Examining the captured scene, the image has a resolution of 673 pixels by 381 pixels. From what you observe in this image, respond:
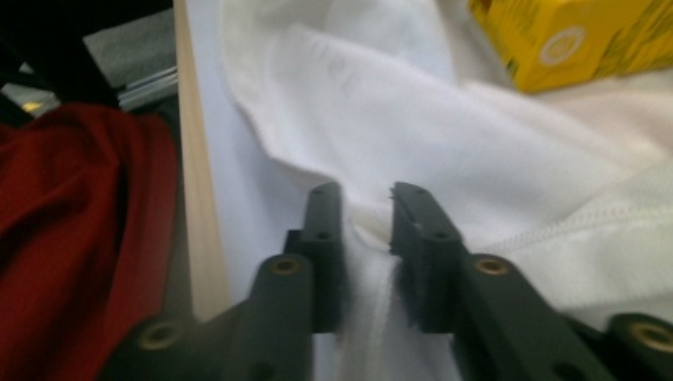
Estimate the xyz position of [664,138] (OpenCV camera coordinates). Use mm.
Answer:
(94, -15, 98)

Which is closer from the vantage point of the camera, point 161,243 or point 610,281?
point 610,281

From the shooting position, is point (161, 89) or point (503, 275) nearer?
point (503, 275)

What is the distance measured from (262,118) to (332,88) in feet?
0.094

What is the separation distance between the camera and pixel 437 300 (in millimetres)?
71

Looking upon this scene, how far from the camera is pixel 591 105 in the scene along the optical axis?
0.357ft

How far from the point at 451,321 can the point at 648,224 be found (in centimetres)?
5.2

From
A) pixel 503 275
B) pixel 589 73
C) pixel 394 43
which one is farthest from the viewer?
pixel 394 43

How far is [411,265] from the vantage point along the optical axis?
7.7cm

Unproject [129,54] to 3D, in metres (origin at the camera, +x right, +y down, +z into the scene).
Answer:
(-0.815, -0.534, 1.351)

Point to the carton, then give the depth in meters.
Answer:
[572, 37], 0.116 meters

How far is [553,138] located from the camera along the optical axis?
0.302 ft

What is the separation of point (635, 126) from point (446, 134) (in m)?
0.058

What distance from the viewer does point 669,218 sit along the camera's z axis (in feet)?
0.254

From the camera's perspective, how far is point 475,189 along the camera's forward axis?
9.3 centimetres

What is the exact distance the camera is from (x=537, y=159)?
0.089 m

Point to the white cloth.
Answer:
(365, 230)

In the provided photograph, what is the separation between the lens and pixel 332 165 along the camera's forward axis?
11.4 centimetres

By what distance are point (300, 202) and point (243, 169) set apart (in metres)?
0.041
